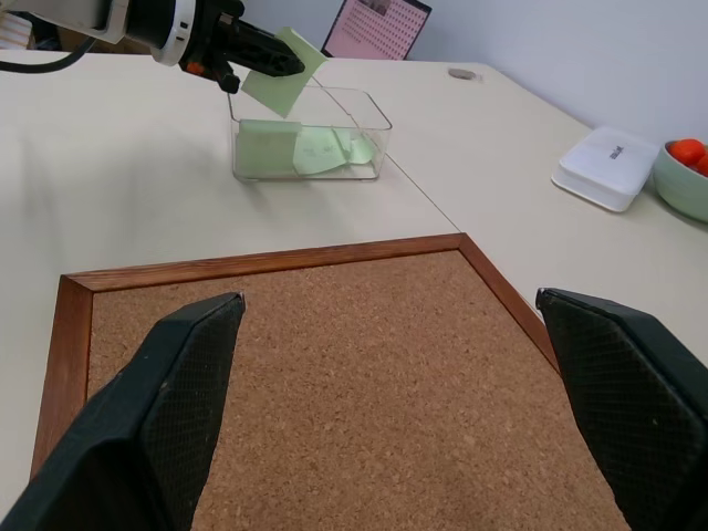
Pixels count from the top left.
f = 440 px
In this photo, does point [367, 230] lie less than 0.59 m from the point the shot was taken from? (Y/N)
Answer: Y
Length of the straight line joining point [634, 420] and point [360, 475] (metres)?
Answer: 0.152 m
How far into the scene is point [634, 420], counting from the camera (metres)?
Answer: 0.068 m
